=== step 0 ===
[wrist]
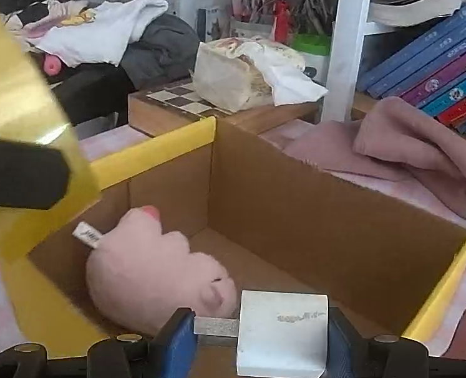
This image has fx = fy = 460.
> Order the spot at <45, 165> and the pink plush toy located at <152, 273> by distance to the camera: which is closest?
the spot at <45, 165>
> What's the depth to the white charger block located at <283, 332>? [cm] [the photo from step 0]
12.8 cm
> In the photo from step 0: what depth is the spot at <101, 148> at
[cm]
59.1 cm
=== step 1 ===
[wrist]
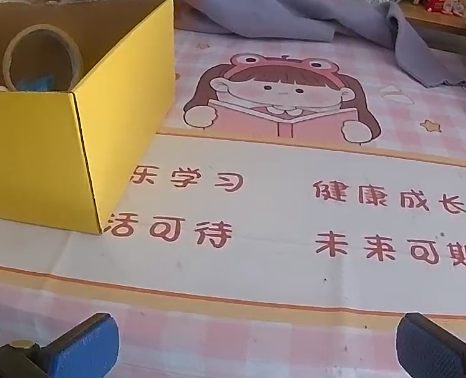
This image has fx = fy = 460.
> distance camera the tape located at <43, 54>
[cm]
47.8 cm
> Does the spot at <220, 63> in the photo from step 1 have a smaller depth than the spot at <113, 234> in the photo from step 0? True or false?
false
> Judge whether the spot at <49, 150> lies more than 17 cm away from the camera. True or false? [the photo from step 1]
true
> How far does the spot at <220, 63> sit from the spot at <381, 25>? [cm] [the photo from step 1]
26.1 cm
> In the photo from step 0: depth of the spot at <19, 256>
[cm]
13.9 cm
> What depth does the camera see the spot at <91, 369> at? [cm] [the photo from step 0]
8.1 cm
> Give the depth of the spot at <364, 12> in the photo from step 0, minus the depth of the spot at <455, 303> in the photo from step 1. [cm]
29.7 cm
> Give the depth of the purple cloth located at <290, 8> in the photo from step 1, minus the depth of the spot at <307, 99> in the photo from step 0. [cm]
9.6 cm
